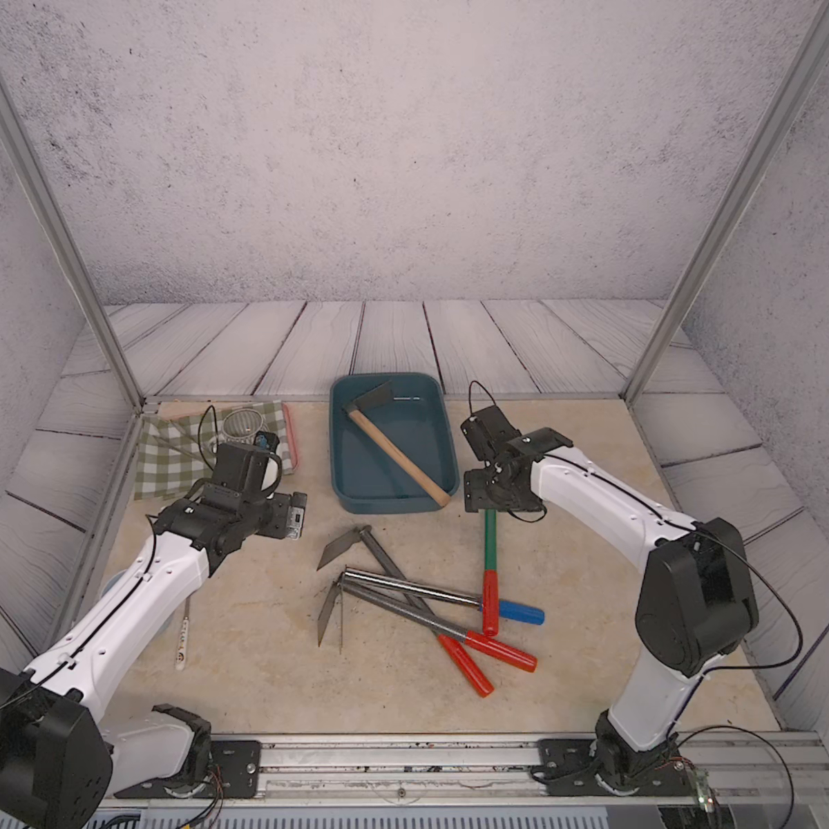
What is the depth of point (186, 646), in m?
0.86
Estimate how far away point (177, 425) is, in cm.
115.7
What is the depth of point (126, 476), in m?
1.12
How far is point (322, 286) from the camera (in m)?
1.05
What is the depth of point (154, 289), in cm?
105.3
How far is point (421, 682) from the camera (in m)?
0.83
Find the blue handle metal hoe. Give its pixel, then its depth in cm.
(520, 612), 86.7 cm
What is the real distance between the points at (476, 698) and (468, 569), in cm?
21.7
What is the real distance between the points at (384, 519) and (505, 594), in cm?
25.9
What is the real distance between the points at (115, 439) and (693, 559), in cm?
112.0
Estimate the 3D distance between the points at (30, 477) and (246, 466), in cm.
47.4
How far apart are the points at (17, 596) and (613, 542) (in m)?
0.88
